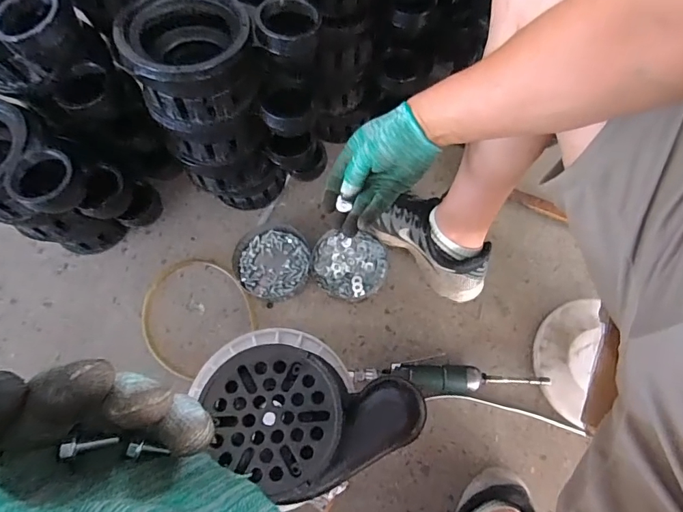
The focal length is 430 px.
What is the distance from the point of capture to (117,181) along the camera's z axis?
2.152ft

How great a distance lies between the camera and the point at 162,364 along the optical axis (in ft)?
2.389

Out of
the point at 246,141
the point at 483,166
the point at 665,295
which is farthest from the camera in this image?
the point at 246,141

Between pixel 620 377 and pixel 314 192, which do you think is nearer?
pixel 620 377

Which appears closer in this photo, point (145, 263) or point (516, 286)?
point (516, 286)

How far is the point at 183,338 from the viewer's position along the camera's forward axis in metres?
0.745

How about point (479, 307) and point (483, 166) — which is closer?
point (483, 166)

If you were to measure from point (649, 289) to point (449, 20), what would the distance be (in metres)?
0.632

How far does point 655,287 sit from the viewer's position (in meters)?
0.366

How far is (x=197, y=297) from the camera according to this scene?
0.770 m

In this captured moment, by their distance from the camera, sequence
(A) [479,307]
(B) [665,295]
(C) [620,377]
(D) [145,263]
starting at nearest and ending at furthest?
(B) [665,295], (C) [620,377], (A) [479,307], (D) [145,263]

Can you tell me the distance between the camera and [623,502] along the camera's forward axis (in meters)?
0.309

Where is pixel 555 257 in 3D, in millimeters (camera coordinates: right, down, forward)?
(382, 3, 730)

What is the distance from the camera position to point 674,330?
0.321 m

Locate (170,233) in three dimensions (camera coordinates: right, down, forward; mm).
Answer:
(-309, -41, 813)

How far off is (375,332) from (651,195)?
0.458m

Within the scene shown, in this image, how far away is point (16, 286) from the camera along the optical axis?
0.795 meters

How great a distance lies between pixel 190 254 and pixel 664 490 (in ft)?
2.418

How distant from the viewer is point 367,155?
478 mm

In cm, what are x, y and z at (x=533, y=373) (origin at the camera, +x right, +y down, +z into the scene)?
(31.3, 19.1, 67.1)

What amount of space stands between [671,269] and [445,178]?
489mm

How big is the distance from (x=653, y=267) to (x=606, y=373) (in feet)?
0.466

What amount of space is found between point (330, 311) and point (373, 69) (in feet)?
1.365
